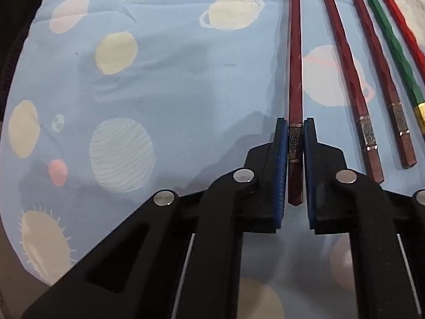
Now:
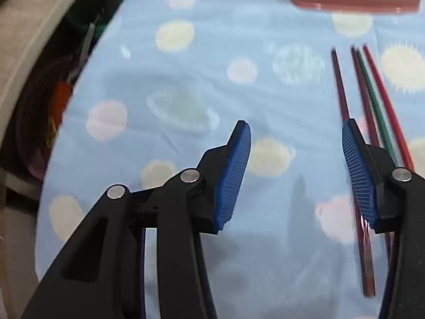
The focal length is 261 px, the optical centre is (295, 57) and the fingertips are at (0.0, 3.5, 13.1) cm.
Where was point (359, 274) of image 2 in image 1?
[359, 151]
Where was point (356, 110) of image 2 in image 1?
out of view
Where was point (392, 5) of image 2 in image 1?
out of view
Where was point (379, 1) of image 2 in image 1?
out of view
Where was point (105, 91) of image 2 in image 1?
out of view
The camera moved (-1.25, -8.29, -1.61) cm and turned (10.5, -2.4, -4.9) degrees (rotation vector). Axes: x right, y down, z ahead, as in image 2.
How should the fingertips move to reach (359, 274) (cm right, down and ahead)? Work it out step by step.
In image 1: (359, 151)
Lens distortion: too large to triangulate
Depth ~ 14.0 cm
Right of the camera ~ 4.8 cm
Down from the camera ~ 16.3 cm
Offset = (right, down, depth) - fingertips = (4.8, 16.3, 14.0) - (0.0, 3.5, 13.1) = (4.8, 12.8, 0.9) cm
Between the fingers? no
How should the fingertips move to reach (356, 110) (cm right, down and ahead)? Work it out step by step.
In image 1: out of view, so can't triangulate
Depth ~ 23.3 cm
Right of the camera ~ 5.6 cm
Down from the camera ~ 4.9 cm
Offset = (right, down, depth) - fingertips = (5.6, 4.9, 23.3) - (0.0, 3.5, 13.1) = (5.6, 1.4, 10.2) cm
Between the fingers? no
